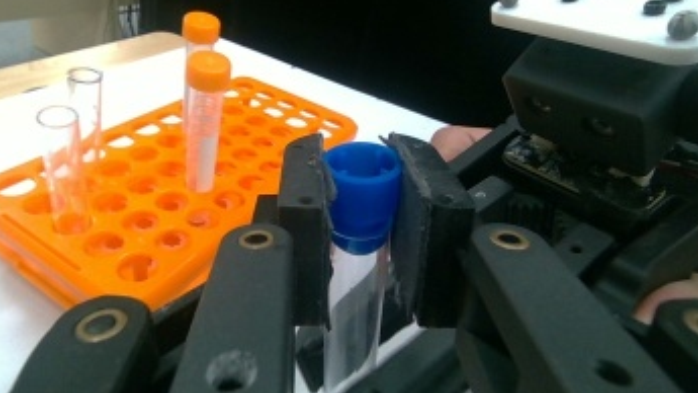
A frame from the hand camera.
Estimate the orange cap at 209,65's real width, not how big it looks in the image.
1.9 centimeters
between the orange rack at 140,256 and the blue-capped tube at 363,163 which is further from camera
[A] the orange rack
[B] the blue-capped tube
A
